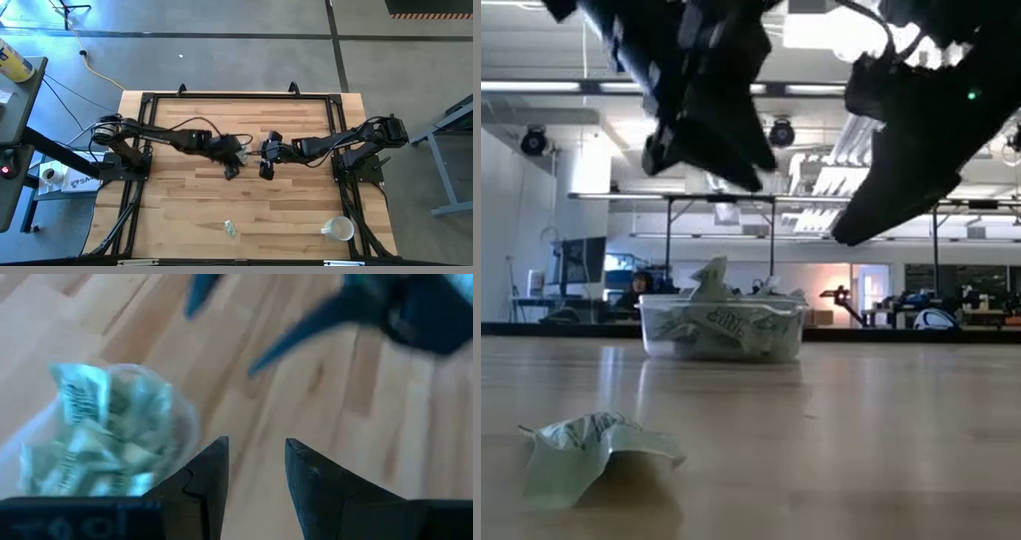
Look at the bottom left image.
Question: What's the front-to-back distance from the spot at [333, 470] to the spot at [226, 286], relative to the camera? Reply in plain English.
Answer: In this image, the spot at [226, 286] is behind the spot at [333, 470] by roughly 8.4 in.

Question: Can you measure the table at pixel [255, 466] to the spot at [431, 479]? Reply in plain English.
Answer: As the crow flies, the table at pixel [255, 466] to the spot at [431, 479] is 9.0 in.

Question: The table at pixel [255, 466] is how far from the camera? Reply in plain English.
Answer: The distance from the camera to the table at pixel [255, 466] is 9.4 in.

Question: For the spot at [431, 479] and the spot at [445, 366], which is farther from the camera? Reply in plain English.
Answer: Of the spot at [431, 479] and the spot at [445, 366], the one with the larger depth is the spot at [445, 366].

Question: At what distance from the camera does the spot at [419, 310] appear? Reply in plain English.
Answer: The scene depth at the spot at [419, 310] is 4.4 in.

Question: does the spot at [316, 311] sit further than 10 in away from the lens
(Y/N)
Answer: N

Question: I'd like the distance from the camera to the spot at [307, 436]. Reply in plain English.
Answer: From where the picture was taken, the spot at [307, 436] is about 10.3 in away.

